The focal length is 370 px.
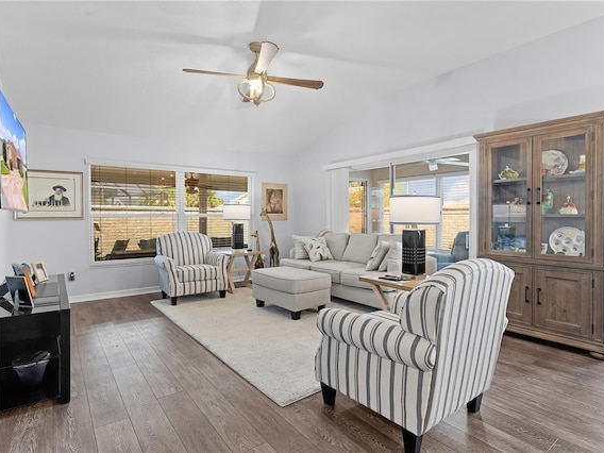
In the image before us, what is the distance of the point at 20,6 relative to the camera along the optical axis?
293 cm

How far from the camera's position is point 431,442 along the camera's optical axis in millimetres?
1833

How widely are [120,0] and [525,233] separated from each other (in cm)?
403

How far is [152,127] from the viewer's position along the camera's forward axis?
17.1ft

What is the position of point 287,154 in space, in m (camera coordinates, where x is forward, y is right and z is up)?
(7.00, -0.27, 1.38)

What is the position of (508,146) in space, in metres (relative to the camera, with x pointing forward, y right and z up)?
(3.46, 1.96, 0.76)

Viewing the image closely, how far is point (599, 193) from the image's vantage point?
9.63ft

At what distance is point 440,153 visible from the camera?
15.0 feet

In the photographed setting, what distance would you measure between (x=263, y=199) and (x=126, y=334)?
371 cm

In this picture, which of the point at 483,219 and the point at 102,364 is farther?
the point at 483,219

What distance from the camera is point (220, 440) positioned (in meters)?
1.85

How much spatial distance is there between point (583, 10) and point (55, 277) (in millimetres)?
5356

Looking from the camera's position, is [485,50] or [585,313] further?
[485,50]

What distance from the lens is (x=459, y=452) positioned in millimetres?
1759

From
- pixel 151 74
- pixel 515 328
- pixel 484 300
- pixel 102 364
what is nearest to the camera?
pixel 484 300

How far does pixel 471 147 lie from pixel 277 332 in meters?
3.01

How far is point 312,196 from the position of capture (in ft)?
21.9

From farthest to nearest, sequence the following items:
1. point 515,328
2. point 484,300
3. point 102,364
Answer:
point 515,328 → point 102,364 → point 484,300

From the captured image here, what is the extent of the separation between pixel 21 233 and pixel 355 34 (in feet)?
15.2

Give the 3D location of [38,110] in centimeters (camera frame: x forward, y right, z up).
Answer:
(438, -315, 140)

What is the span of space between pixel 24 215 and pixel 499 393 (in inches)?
213

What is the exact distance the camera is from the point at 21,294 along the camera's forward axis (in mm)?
2393
